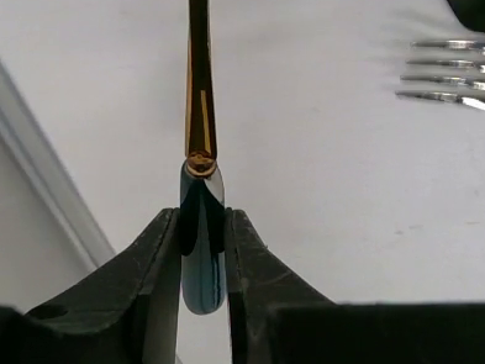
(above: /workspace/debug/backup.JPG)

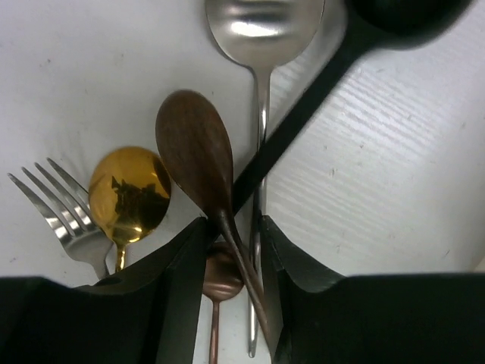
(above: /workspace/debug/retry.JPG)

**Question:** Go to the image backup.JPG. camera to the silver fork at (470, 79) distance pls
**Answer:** I'd say 0.179 meters.

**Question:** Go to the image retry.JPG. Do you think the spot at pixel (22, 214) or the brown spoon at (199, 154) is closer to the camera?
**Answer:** The brown spoon at (199, 154) is nearer.

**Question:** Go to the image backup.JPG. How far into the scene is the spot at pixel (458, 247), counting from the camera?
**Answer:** Approximately 0.222 meters.

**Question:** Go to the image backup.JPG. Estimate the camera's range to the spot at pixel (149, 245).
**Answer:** Roughly 0.110 meters.

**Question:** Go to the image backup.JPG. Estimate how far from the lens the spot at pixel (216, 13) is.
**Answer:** The depth is 0.205 meters.

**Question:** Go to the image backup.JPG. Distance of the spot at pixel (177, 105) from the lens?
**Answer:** 0.243 meters.

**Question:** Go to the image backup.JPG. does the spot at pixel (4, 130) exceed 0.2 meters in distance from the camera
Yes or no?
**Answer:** yes

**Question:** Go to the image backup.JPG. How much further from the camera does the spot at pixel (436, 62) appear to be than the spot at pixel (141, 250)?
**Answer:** Something like 0.075 meters.

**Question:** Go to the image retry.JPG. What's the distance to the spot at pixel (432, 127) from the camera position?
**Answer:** Roughly 0.147 meters.

